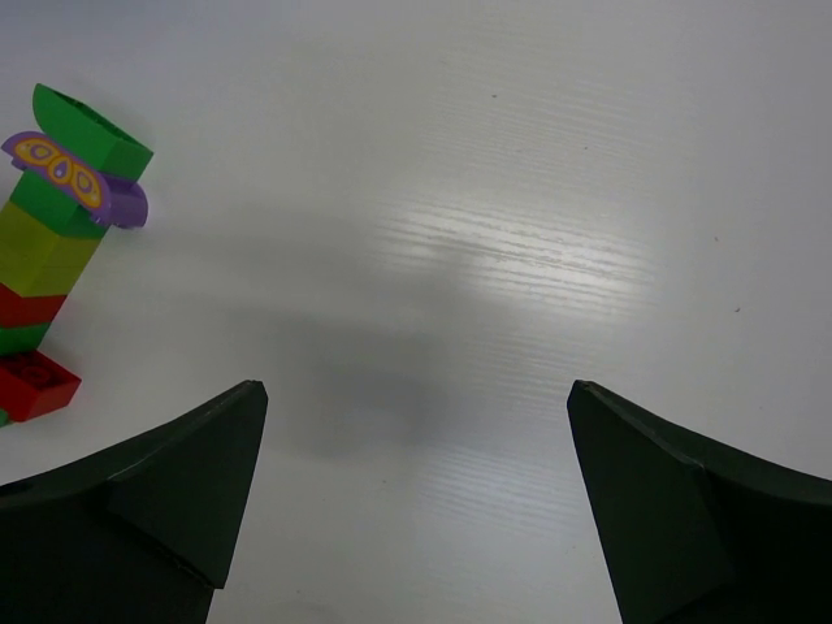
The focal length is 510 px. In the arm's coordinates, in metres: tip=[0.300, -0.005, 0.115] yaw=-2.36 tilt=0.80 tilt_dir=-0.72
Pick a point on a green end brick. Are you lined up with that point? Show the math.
Green end brick: pixel (65, 117)
Going straight down, the gripper lands at: (434, 342)
Offset right in the image ≈ -0.179 m
Offset up in the image ≈ 0.114 m
Image right, in the arm's axes = (cos(yaw), sin(yaw)) = (cos(-2.36), sin(-2.36)) = (-0.710, -0.704)
Image up, in the arm's axes = (-sin(yaw), cos(yaw)) = (0.704, -0.710)
Move = offset right × image right + offset up × image up = -0.179 × (-0.710, -0.704) + 0.114 × (0.704, -0.710) = (0.207, 0.045) m
New position = tip + move = (0.300, -0.005) + (0.207, 0.045) = (0.507, 0.040) m
Distance to move = √(0.207² + 0.045²) = 0.212 m
Lined up (within 0.02 m)? 0.212 ≥ 0.02, so no
